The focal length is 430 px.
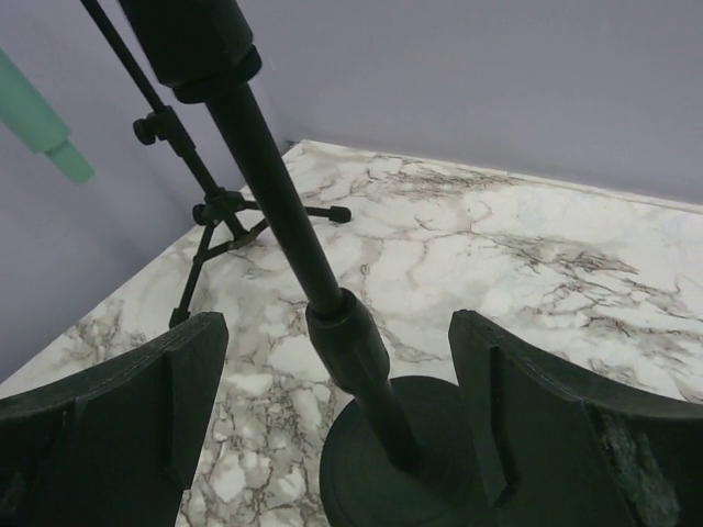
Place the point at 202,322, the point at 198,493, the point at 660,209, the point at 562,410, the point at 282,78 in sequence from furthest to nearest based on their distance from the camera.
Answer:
the point at 282,78
the point at 660,209
the point at 198,493
the point at 202,322
the point at 562,410

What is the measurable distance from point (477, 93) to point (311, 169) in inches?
8.79

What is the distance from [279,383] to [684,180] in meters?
0.338

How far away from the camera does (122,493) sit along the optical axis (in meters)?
0.085

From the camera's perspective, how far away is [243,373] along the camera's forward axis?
338 millimetres

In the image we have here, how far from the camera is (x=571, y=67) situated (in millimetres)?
317

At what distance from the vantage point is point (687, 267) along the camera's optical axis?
0.935 ft

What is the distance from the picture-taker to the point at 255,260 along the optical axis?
1.428ft

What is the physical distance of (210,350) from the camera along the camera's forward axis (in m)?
0.136

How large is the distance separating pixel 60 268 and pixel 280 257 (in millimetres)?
257

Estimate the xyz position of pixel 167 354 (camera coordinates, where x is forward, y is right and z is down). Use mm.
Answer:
(105, -46, 22)

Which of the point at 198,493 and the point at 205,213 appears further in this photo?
the point at 205,213

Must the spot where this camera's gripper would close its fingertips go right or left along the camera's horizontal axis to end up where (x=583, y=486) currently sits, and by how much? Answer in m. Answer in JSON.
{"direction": "right", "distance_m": 0.041}

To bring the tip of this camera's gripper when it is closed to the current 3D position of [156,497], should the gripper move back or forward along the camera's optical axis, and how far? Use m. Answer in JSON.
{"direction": "back", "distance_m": 0.050}

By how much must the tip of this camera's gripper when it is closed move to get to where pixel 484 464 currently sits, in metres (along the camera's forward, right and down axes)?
(-0.034, 0.041, 0.034)

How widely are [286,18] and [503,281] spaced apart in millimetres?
377

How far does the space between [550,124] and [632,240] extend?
11.7cm

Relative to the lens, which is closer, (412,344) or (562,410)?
(562,410)

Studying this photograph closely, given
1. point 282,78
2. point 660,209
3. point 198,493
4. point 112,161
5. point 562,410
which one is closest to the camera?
point 562,410

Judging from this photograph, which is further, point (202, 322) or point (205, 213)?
point (205, 213)

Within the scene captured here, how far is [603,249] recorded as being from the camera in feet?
1.035

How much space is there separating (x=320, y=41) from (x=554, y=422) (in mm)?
485

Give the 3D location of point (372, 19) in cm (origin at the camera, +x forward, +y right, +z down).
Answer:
(40.4, 1.7, -23.3)

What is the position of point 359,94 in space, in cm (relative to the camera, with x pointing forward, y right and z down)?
(48.6, 0.6, -19.3)

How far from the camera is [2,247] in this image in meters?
0.429

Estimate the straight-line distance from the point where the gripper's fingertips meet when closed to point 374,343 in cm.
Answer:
2.0

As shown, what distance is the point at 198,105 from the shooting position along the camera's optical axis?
0.535 meters
